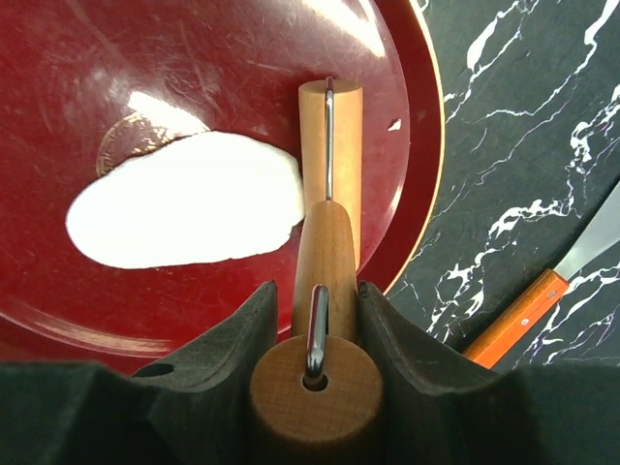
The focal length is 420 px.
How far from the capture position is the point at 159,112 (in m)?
0.217

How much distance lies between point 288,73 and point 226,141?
1.93 inches

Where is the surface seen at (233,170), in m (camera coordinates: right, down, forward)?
(-0.042, -0.035, 0.237)

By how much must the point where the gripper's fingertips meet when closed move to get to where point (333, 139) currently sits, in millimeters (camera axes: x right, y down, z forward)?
(14, -63, 50)

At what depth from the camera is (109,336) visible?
28.3cm

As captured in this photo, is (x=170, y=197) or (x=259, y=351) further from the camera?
(x=170, y=197)

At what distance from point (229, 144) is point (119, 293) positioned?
121 millimetres

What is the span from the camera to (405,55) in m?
0.218

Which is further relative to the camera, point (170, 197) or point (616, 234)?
point (616, 234)

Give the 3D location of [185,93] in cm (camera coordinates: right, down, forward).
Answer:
(-6.3, -7.0, 21.4)

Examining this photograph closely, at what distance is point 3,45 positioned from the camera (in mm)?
192

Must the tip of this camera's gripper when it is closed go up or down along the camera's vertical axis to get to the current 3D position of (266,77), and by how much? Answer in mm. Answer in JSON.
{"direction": "up", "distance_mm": 99}

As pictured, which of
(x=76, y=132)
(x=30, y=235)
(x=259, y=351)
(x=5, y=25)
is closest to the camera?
(x=259, y=351)

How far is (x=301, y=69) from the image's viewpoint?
218mm

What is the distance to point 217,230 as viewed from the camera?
0.255 meters

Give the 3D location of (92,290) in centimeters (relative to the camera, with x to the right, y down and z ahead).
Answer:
(-13.5, 3.6, 26.3)

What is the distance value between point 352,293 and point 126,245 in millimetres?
165

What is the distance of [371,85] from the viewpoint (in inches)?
8.98

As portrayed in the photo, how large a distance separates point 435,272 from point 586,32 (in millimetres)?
176

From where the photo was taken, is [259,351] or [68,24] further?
[68,24]

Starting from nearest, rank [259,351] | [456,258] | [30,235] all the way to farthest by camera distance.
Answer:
1. [259,351]
2. [30,235]
3. [456,258]

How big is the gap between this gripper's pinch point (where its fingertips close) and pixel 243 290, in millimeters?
141

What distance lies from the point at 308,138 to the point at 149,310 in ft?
0.525

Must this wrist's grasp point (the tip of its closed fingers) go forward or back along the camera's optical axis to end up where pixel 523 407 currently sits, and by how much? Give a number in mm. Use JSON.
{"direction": "back", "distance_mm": 118}

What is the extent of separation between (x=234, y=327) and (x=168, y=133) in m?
0.159

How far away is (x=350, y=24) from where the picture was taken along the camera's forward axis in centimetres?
21.1

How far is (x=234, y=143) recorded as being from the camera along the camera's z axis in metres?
0.231
